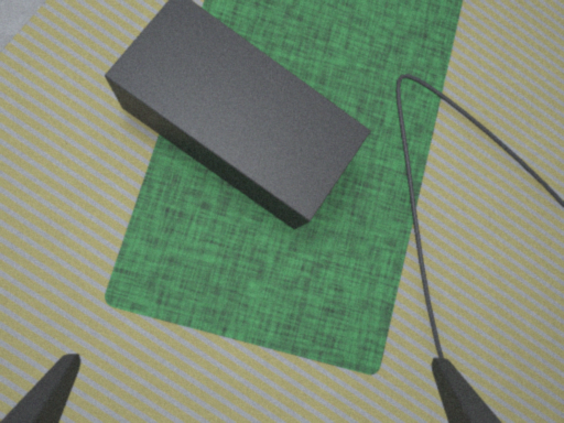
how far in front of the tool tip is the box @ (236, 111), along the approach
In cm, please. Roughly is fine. Approx. 26 cm.
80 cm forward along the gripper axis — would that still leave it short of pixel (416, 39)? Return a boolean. False
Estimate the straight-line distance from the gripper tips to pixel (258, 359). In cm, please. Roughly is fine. Approx. 29 cm.
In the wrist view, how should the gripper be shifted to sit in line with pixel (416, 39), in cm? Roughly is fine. 16 cm to the right and 3 cm up.
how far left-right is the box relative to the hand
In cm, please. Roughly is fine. 2 cm to the left.
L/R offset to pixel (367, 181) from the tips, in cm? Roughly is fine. 10 cm to the right.
